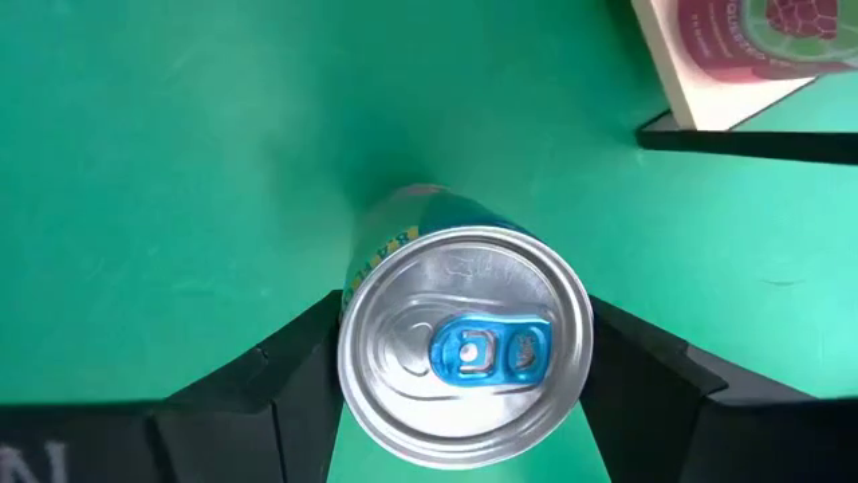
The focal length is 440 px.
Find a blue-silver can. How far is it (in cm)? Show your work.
Pixel: (463, 364)
Edge pixels: (344, 297), (585, 378)
Size in the image = √((585 - 344)² + (378 - 297)²) = 254 px
Physical size ≈ 5.6 cm
Depth = focal length × physical size / size in the image = 440 × 5.6 / 254 = 9.7 cm
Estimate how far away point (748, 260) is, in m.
0.268
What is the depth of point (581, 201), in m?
0.247
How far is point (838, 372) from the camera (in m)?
0.295
